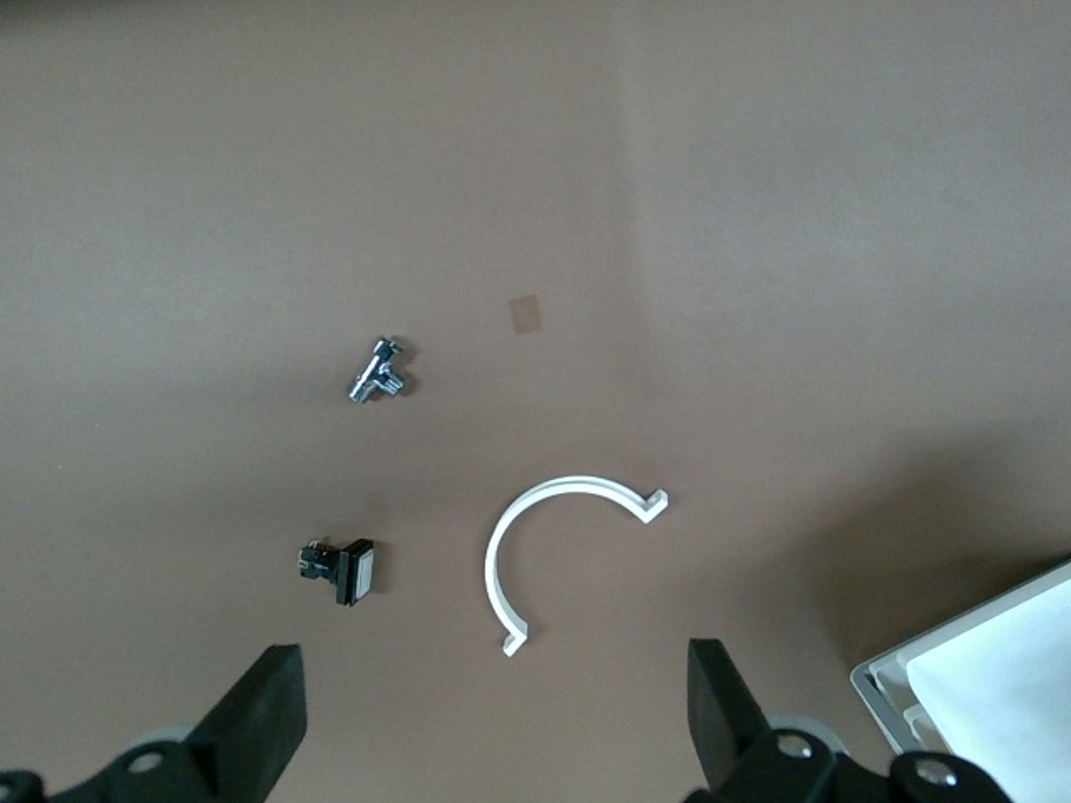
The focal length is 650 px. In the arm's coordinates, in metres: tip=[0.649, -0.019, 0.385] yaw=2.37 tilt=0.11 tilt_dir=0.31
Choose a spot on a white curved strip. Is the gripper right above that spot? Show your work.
White curved strip: at (645, 509)
Where the gripper would land: (553, 395)
Gap right in the image: about 0.076 m
Gap up in the image: about -0.094 m
Image right, in the arm's axes = (cos(yaw), sin(yaw)) = (cos(2.37), sin(2.37)) = (-0.717, 0.697)
Image up, in the arm's axes = (-sin(yaw), cos(yaw)) = (-0.697, -0.717)
Move = gap right * image right + gap up * image up = 0.076 * (-0.717, 0.697) + (-0.094) * (-0.697, -0.717) = (0.011, 0.120) m
New position = tip + move = (0.649, -0.019) + (0.011, 0.120) = (0.660, 0.101) m
Distance to move = sqrt(0.011^2 + 0.120^2) = 0.121 m
Lined up (within 0.02 m)? 0.121 >= 0.02, so no
